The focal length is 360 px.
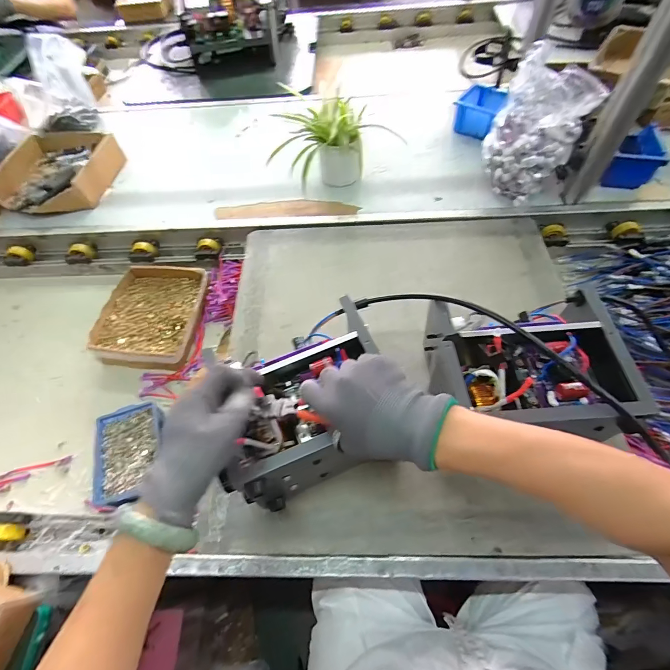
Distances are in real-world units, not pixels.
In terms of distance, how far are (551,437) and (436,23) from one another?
163.4 cm

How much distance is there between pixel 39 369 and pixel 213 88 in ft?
3.124

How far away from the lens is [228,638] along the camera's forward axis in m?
0.979

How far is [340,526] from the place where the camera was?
48.9 cm

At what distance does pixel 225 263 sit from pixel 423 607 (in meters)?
0.714

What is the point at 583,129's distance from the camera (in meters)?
0.669

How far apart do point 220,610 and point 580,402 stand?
1.047 m

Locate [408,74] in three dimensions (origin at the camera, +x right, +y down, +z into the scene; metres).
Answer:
(0.264, -0.934, 1.303)

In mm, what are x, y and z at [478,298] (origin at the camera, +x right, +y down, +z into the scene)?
(270, -68, 681)

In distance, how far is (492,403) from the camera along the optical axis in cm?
43.7

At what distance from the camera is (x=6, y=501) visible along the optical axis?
23.33 inches

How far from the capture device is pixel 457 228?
74.2 cm

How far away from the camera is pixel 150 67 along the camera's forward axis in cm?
118.8

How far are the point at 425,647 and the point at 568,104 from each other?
0.887 metres

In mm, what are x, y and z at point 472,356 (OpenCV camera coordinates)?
(206, 32, 545)

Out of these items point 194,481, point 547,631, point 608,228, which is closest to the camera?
point 194,481

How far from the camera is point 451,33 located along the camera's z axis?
4.424 ft

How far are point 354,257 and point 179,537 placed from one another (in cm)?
58.3

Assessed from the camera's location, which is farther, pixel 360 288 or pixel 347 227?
pixel 347 227

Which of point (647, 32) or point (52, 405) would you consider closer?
point (647, 32)

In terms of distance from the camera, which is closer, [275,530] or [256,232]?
[275,530]

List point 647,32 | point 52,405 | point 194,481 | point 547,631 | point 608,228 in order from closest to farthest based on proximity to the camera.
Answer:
1. point 194,481
2. point 547,631
3. point 647,32
4. point 52,405
5. point 608,228

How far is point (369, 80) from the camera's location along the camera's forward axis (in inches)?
49.11
